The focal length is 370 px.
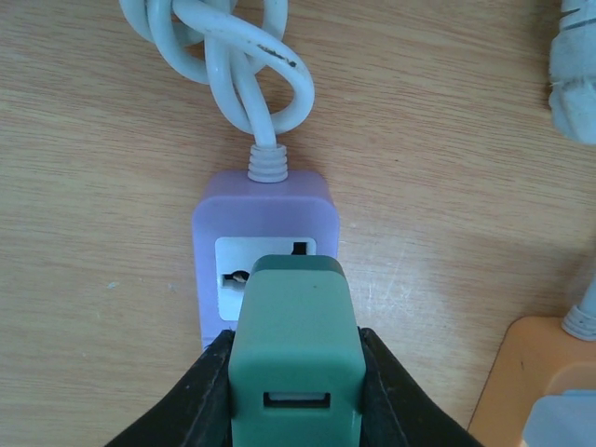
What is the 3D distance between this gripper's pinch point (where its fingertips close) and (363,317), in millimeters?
83

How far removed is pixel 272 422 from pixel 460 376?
0.154 m

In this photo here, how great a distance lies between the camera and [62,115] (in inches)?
5.19

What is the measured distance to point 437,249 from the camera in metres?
0.159

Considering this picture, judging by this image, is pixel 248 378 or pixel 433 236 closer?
pixel 248 378

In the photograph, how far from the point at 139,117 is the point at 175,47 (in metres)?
0.034

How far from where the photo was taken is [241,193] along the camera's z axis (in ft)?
0.387

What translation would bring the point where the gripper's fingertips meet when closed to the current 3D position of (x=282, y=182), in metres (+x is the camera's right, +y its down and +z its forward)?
(-0.005, -0.048, 0.034)

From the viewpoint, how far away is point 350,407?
0.071m

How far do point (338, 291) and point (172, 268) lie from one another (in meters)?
0.093

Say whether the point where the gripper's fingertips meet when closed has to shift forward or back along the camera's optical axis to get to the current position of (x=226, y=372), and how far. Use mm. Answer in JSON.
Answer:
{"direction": "back", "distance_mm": 20}

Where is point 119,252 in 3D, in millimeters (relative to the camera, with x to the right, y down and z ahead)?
(-74, 14, 153)

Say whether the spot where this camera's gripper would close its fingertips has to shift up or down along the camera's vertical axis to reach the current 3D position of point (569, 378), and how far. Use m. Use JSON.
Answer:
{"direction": "down", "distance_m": 0.032}

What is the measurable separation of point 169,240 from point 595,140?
0.159 m

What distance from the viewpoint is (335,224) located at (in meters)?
0.120

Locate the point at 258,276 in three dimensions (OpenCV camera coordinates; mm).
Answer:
(-10, 15, 97)

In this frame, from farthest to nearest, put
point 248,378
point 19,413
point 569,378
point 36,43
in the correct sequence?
1. point 19,413
2. point 569,378
3. point 36,43
4. point 248,378

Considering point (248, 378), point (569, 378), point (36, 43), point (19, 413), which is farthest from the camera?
point (19, 413)

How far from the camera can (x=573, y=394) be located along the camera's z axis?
0.153 metres

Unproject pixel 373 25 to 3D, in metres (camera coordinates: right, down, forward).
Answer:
(0.027, -0.067, 0.125)

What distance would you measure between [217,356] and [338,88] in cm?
10.0

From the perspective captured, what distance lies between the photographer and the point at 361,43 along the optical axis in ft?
0.417

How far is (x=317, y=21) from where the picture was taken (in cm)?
12.4

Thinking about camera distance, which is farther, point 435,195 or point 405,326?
point 405,326

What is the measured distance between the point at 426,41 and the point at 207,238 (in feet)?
0.337

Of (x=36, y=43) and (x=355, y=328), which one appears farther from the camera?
(x=36, y=43)

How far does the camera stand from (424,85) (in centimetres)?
13.3
